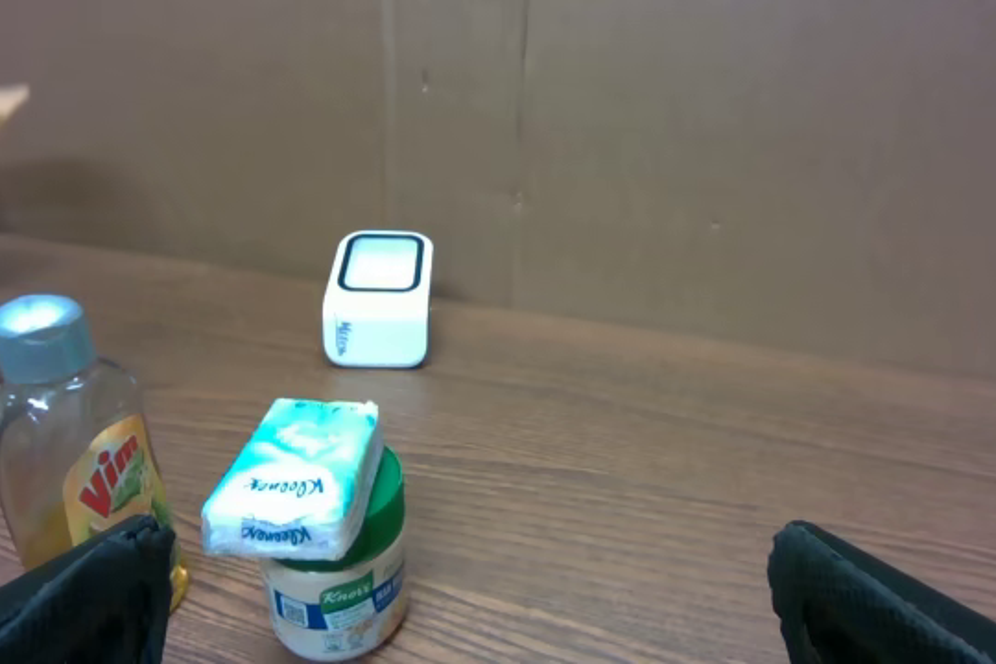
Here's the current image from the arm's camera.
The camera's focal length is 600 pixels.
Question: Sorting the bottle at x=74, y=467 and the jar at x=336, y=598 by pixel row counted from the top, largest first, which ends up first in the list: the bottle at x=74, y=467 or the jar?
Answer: the jar

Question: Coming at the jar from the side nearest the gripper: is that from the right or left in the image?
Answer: right

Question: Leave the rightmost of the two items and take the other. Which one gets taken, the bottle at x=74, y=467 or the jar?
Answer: the bottle

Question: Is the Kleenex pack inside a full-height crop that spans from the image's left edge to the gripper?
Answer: yes

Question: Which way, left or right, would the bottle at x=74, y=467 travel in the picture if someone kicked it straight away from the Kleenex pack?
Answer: left

